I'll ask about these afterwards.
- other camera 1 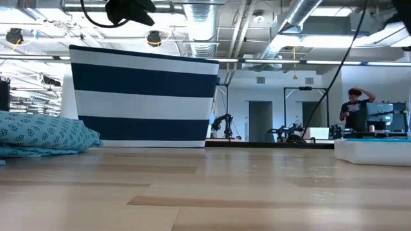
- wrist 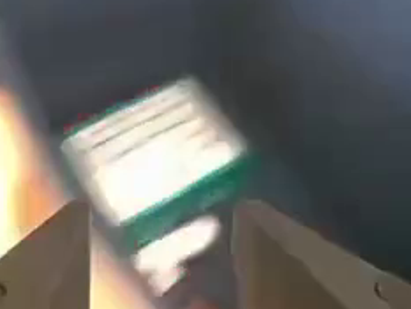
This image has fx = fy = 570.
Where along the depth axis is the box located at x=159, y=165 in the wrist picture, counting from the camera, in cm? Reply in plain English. The camera is 53.5 cm from the box located at x=159, y=165 in the wrist picture.
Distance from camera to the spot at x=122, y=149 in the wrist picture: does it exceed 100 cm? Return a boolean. False
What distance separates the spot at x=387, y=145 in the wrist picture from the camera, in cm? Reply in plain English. Estimated at 49.5 cm.
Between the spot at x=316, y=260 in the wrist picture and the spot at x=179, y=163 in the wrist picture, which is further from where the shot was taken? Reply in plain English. The spot at x=179, y=163 in the wrist picture lies farther out.
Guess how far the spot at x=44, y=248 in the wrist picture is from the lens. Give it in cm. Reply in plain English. I'd say 8.0 cm.
